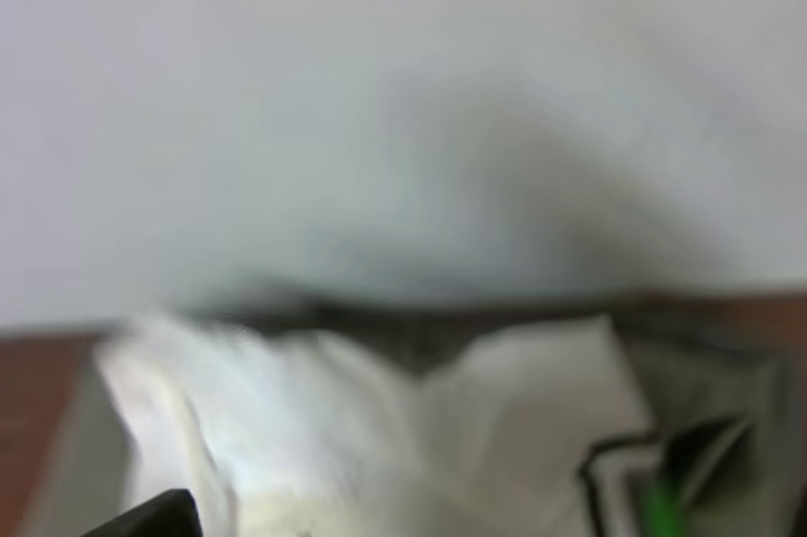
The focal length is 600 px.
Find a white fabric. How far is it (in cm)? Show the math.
Position in the image: (382, 484)
Edges: (128, 486), (576, 486)
Size in pixels = 576 - 128 = 448 px
Real size ~ 15.4 cm
Distance = focal length * real size / size in pixels = 600 * 15.4 / 448 = 20.6 cm
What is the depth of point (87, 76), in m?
0.215
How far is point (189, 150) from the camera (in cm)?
24.9
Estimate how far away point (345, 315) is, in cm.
35.5
